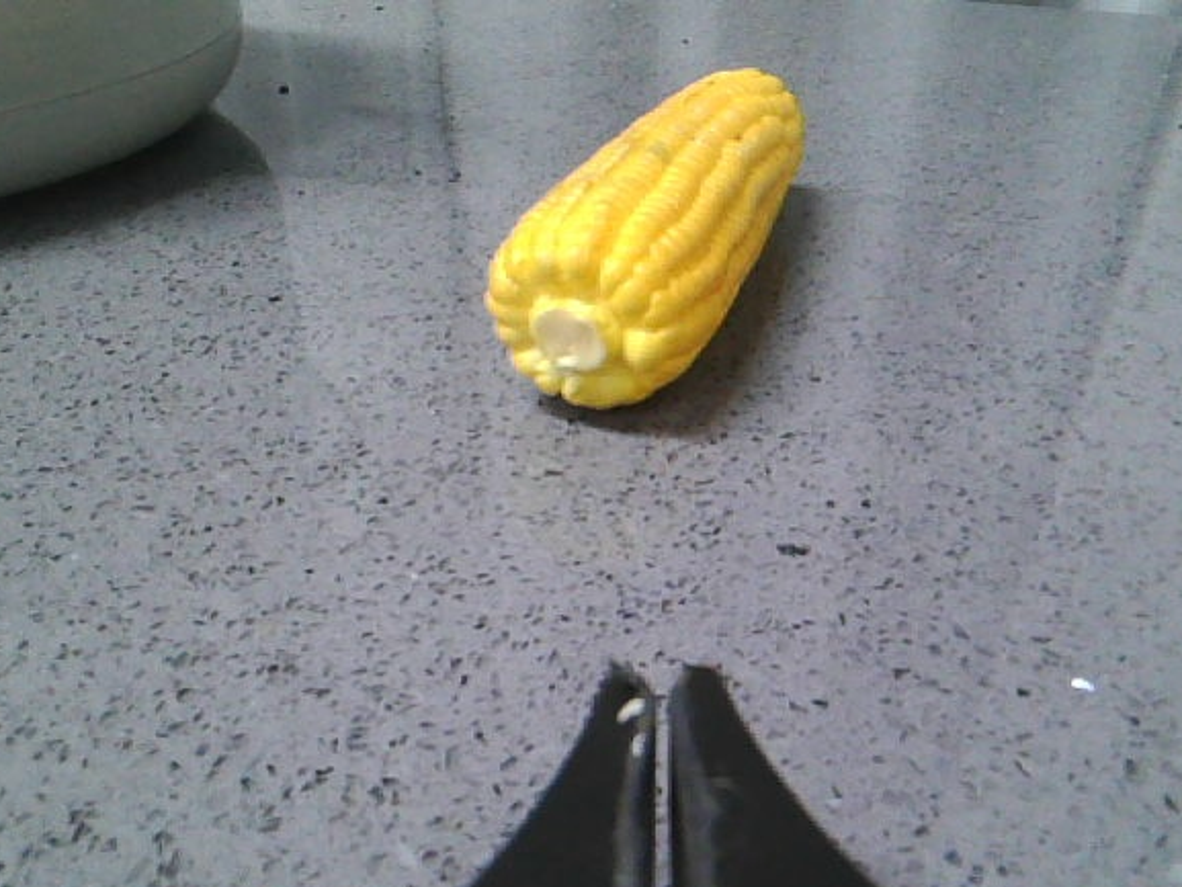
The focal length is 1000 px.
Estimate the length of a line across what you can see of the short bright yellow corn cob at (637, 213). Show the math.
Physical span ≈ 4.7 cm
Opposite edges: (587, 163), (729, 305)
Apparent span = √((729 - 587)² + (305 - 163)²) = 201 px
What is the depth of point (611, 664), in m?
0.175
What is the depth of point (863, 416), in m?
0.238
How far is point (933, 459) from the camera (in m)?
0.225
